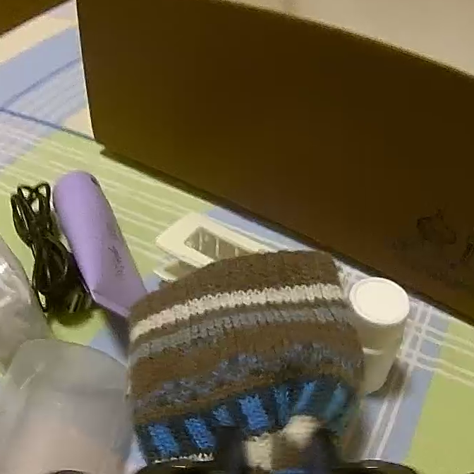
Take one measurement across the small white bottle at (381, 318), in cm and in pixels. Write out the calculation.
True span ≈ 3.9 cm
Edges: (373, 276), (392, 369)
Span in the image = √((392 − 373)² + (369 − 276)²) = 95 px
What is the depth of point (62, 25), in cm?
46.7
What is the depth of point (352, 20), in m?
0.409
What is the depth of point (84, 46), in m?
0.265
